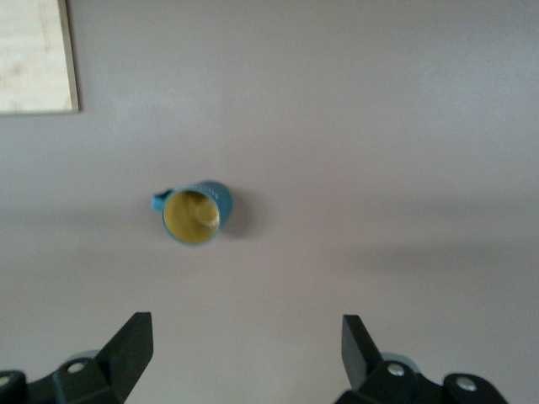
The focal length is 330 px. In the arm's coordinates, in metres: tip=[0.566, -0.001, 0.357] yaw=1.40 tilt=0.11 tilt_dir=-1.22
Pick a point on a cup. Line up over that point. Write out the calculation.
Cup: pixel (195, 210)
Spot straight below the gripper: (284, 201)
Error right in the picture ≈ -0.145 m
Error up in the picture ≈ -0.015 m
Picture right, in the arm's axes = (cos(yaw), sin(yaw)) = (cos(1.40), sin(1.40)) = (0.170, 0.985)
Picture up, in the arm's axes = (-sin(yaw), cos(yaw)) = (-0.985, 0.170)
Move = error right × picture right + error up × picture up = -0.145 × (0.170, 0.985) + (-0.015) × (-0.985, 0.170) = (-0.010, -0.145) m
Target = tip + move = (0.566, -0.001) + (-0.010, -0.145) = (0.556, -0.146) m
Distance to move = √((-0.010)² + (-0.145)²) = 0.145 m
Lined up to begin with (within 0.02 m)? 0.145 ≥ 0.02, so no
